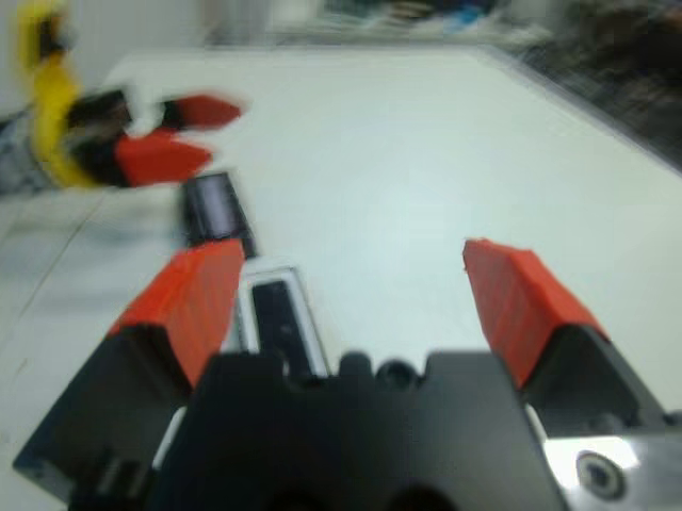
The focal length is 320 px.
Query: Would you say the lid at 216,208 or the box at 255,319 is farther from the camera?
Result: lid
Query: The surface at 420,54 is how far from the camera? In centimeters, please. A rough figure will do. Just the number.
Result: 80
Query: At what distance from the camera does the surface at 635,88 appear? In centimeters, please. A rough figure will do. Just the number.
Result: 216
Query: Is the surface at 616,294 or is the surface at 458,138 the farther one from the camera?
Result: surface at 458,138
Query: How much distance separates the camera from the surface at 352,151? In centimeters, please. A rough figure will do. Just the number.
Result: 41
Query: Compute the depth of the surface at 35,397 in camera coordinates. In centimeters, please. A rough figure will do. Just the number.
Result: 18
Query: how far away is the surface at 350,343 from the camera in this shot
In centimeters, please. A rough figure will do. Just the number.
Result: 23
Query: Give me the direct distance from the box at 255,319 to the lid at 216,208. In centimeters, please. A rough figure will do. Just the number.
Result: 12
